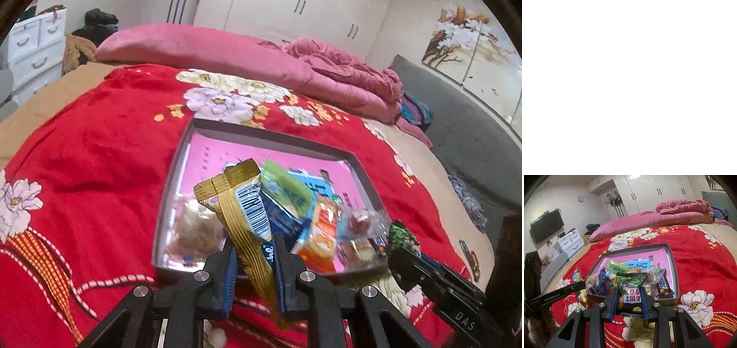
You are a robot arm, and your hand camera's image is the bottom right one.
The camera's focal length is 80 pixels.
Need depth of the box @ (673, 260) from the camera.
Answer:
Estimated at 211 millimeters.
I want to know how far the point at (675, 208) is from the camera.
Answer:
488 millimeters, roughly.
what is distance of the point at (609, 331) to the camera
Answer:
142 millimeters.
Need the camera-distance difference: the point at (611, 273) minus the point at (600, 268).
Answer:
Estimated -106 millimeters.
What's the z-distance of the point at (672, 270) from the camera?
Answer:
Somewhere near 205 millimeters.
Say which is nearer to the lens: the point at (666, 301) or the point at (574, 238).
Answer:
Closer: the point at (666, 301)
